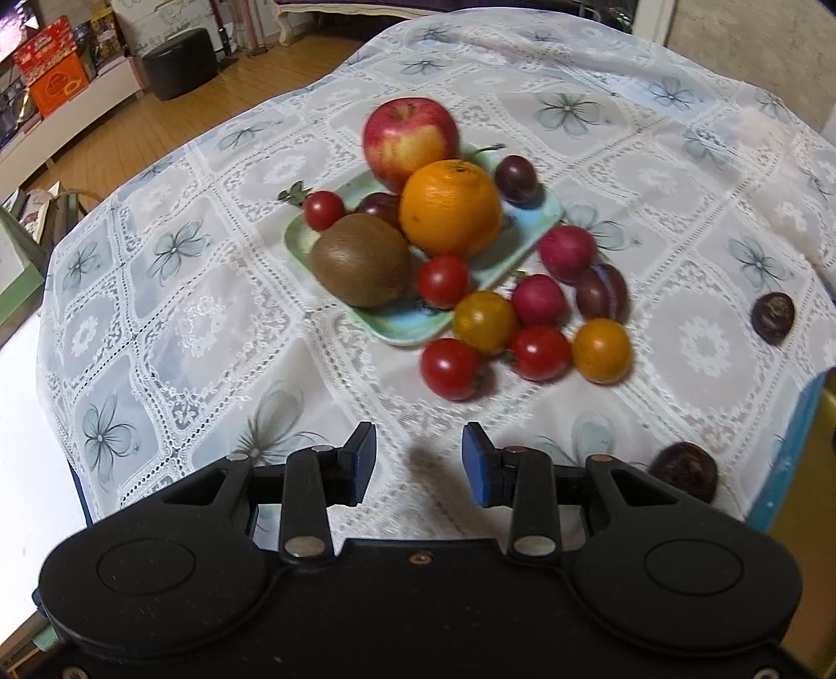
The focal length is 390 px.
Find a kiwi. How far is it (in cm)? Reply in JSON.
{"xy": [361, 258], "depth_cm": 21.4}
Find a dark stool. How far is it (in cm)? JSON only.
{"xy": [180, 62], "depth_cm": 126.0}
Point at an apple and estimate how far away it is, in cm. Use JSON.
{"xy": [411, 140], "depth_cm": 23.5}
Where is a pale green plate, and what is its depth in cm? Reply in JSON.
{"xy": [413, 327], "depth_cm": 23.6}
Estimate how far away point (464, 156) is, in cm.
30.7
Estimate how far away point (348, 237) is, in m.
0.218
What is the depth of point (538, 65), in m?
0.462
